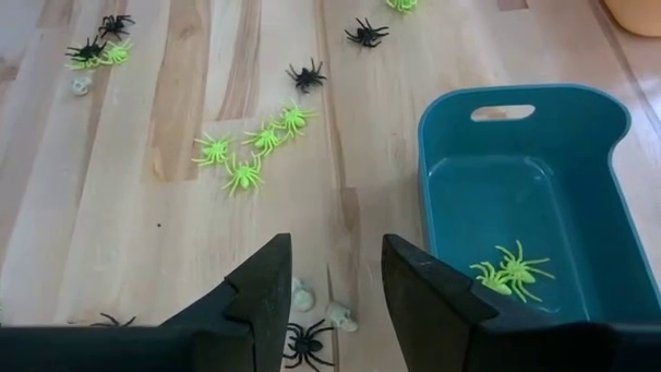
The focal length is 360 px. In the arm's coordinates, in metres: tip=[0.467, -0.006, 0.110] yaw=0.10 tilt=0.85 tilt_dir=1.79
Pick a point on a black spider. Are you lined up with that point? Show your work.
Black spider: at (309, 340)
Where the gripper would land if it went straight down: (354, 311)
Offset right in the picture: about -0.027 m
Offset up in the picture: about -0.014 m
Picture right, in the arm's axes = (cos(yaw), sin(yaw)) = (cos(0.10), sin(0.10)) = (0.995, 0.100)
Picture up, in the arm's axes = (-sin(yaw), cos(yaw)) = (-0.100, 0.995)
Move = offset right * picture right + offset up * picture up = -0.027 * (0.995, 0.100) + (-0.014) * (-0.100, 0.995) = (-0.025, -0.017) m
Target = tip + move = (0.467, -0.006) + (-0.025, -0.017) = (0.442, -0.023) m
Length of the move = sqrt((-0.025)^2 + (-0.017)^2) = 0.030 m
Lined up (within 0.02 m)? 0.030 >= 0.02, so no
